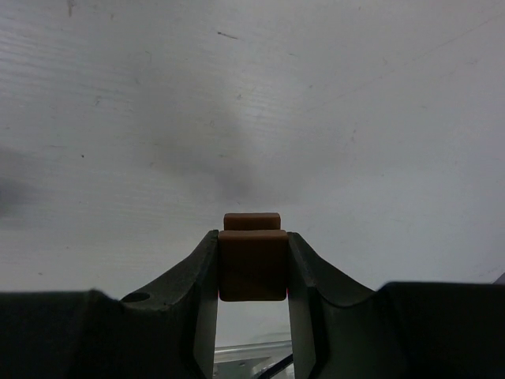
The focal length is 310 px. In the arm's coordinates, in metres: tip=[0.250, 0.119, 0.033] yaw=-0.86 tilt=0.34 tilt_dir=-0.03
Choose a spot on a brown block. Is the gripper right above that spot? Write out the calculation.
Brown block: pixel (253, 256)
Where the gripper would land: (255, 231)
Offset right in the picture ≈ -0.006 m
Offset up in the picture ≈ 0.007 m, after correcting for the viewing angle (in raw pixels, the point is below the landing spot)
Picture right, in the arm's axes = (cos(yaw), sin(yaw)) = (cos(-0.86), sin(-0.86)) = (0.652, -0.758)
Picture up, in the arm's axes = (-sin(yaw), cos(yaw)) = (0.758, 0.652)
Move = offset right × picture right + offset up × picture up = -0.006 × (0.652, -0.758) + 0.007 × (0.758, 0.652) = (0.001, 0.009) m
Goal = tip + move = (0.250, 0.119) + (0.001, 0.009) = (0.251, 0.128) m
Length of the move = √(0.001² + 0.009²) = 0.009 m
Lined up (within 0.02 m)? 0.009 < 0.02, so yes
